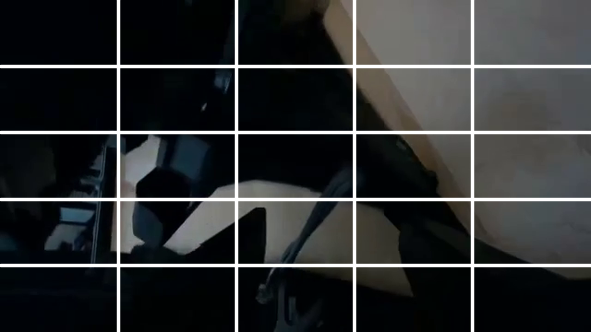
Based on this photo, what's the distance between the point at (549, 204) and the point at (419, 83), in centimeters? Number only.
8.1

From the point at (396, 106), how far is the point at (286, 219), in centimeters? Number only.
10.2

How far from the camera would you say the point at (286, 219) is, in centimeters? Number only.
20.6

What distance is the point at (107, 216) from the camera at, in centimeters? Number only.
49.0

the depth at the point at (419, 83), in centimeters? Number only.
15.8

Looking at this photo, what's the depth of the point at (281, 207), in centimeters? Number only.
21.2

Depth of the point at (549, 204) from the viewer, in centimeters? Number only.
11.0

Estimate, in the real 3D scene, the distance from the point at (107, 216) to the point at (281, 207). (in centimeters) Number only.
41.4

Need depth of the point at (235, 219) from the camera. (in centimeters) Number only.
25.0

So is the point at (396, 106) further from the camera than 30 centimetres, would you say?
no

